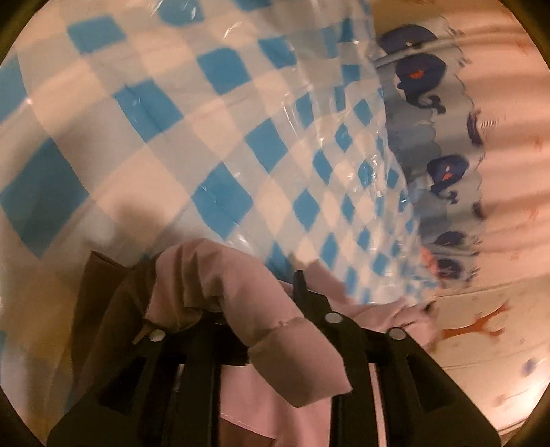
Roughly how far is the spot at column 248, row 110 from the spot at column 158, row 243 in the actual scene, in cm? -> 17.4
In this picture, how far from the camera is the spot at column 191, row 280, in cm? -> 8.8
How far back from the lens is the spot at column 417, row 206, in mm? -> 862
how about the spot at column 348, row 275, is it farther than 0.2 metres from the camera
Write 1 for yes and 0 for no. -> 1
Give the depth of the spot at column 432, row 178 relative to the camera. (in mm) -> 669
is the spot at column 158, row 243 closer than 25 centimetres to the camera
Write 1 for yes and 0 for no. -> 1
